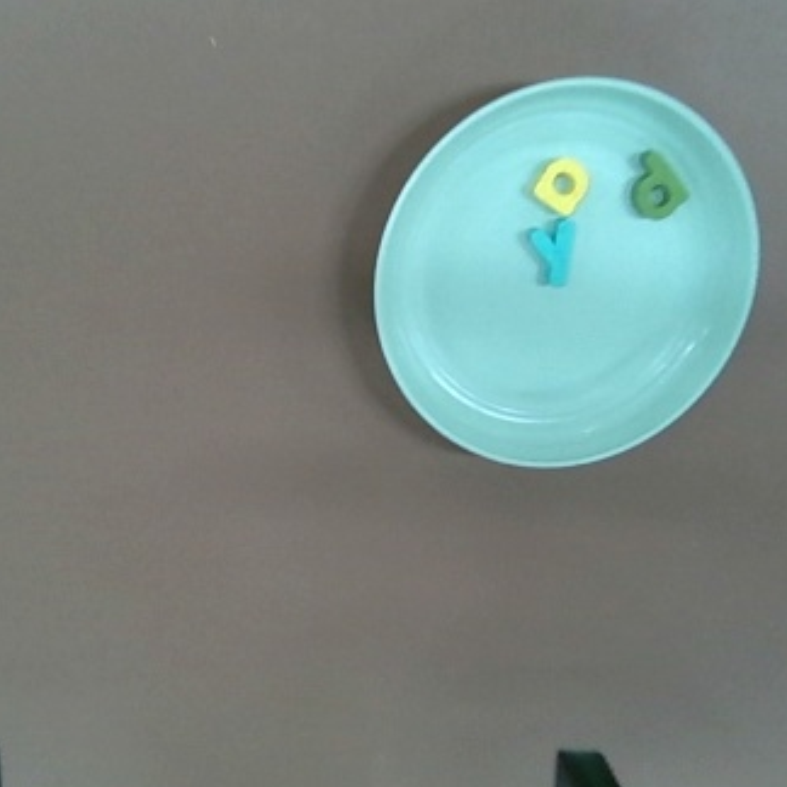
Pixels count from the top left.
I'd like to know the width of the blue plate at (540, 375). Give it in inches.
7.8
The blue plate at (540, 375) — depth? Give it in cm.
51.1
